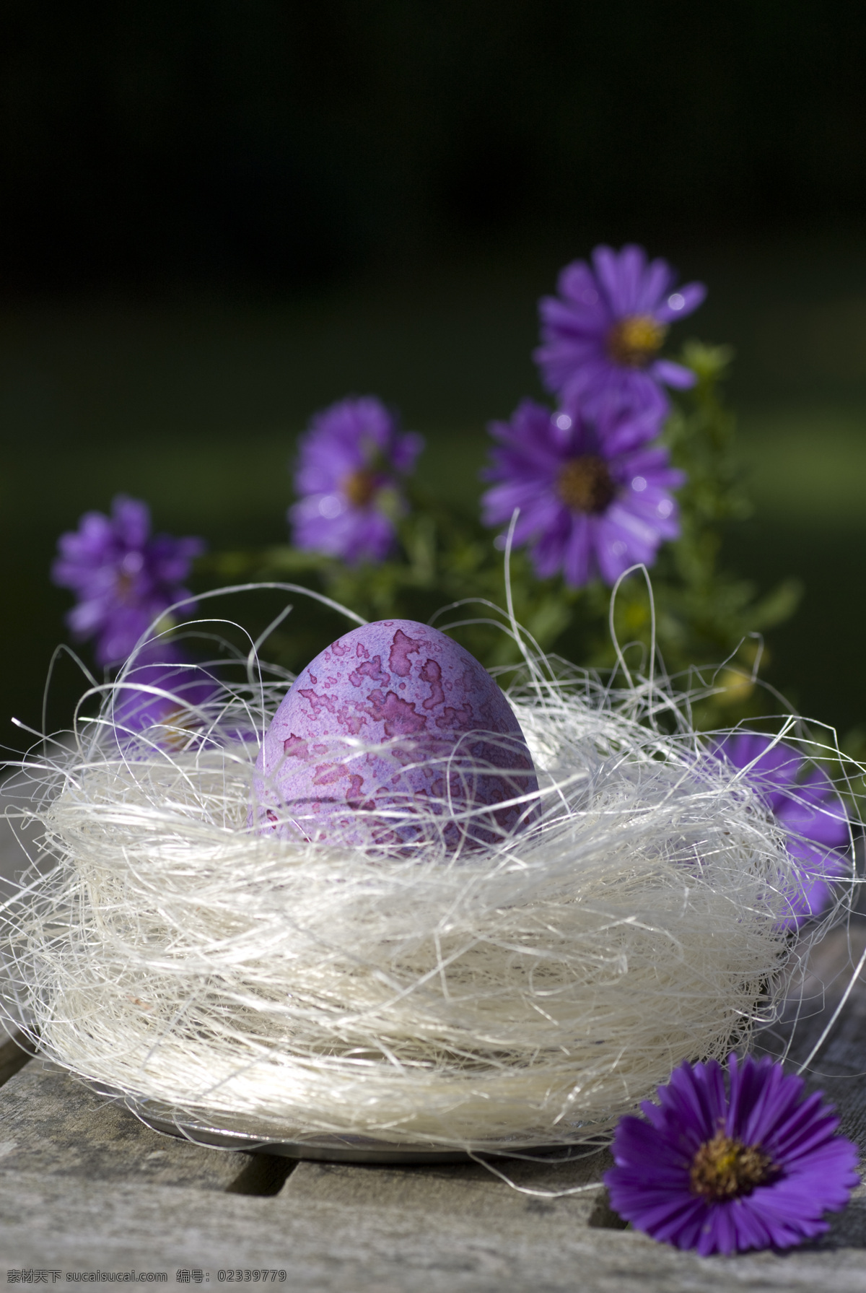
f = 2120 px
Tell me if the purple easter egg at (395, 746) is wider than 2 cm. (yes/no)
Yes
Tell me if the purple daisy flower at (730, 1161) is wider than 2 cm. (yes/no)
Yes
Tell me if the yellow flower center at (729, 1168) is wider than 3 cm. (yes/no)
No
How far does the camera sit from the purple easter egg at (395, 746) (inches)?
12.9
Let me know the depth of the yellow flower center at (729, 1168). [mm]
298
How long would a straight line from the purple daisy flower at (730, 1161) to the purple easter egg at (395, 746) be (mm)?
80
